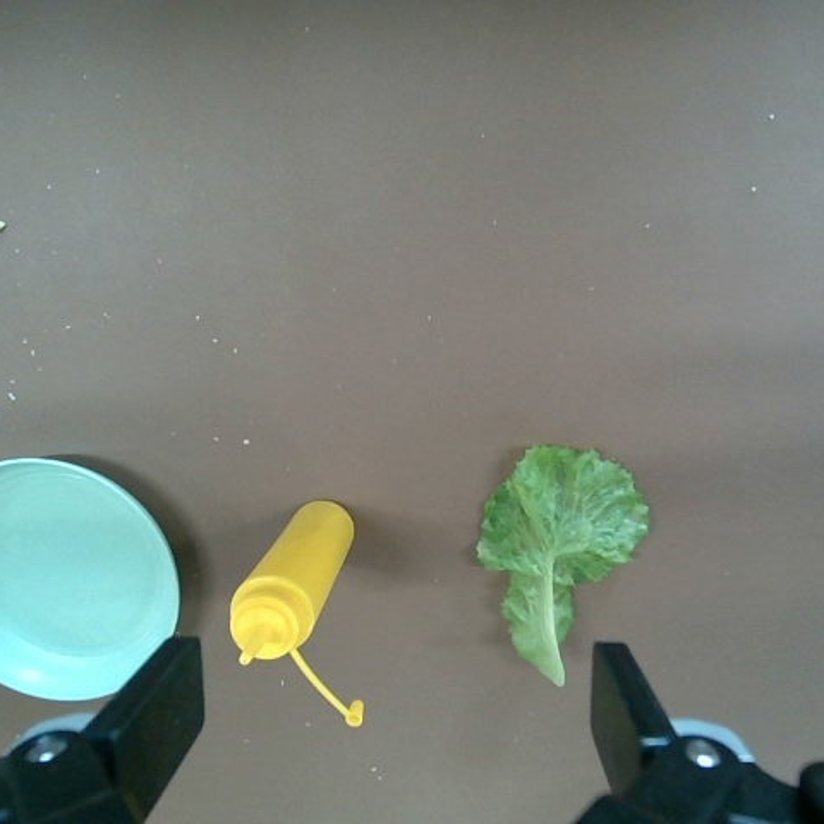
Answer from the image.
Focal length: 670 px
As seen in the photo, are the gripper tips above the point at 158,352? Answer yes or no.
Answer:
No.
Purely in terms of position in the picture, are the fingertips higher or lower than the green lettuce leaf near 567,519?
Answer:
The fingertips are lower in the picture.
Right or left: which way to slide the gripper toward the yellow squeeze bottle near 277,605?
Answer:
Should be left.
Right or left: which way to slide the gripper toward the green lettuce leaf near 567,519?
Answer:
Should be right.
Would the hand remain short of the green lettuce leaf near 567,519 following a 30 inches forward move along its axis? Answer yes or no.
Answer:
No.
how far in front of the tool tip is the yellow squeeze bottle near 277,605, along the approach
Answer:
The yellow squeeze bottle near 277,605: 0.183 meters.
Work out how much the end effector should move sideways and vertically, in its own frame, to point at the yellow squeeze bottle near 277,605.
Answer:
Move the gripper 0.078 meters left and 0.063 meters down.
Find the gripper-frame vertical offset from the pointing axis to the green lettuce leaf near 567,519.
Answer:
For the arm to point straight at the green lettuce leaf near 567,519, its up/down shift in the tool frame is 0.050 meters down.
